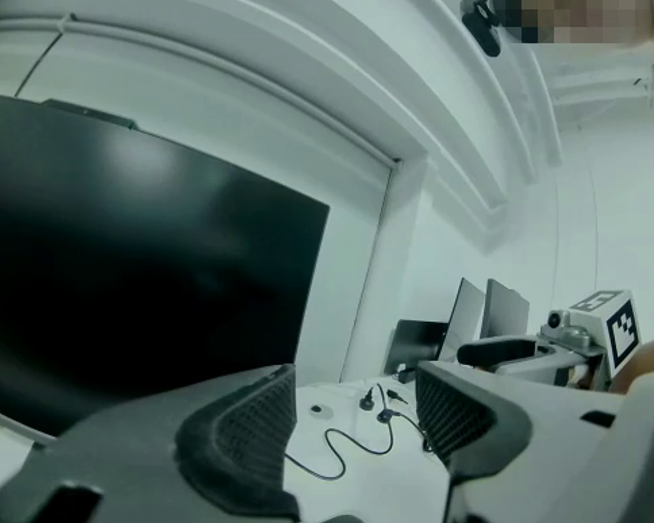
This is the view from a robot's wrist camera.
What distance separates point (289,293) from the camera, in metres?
Roughly 0.208 m from the viewpoint.
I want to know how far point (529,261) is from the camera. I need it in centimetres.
It's roughly 105.2 cm from the lens.
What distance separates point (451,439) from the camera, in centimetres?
I'd say 4.8 cm.
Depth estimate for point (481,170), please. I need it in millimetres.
The camera is 1029 mm from point (481,170).
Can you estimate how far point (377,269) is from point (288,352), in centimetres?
I get 78.8 cm.
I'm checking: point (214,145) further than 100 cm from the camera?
nope
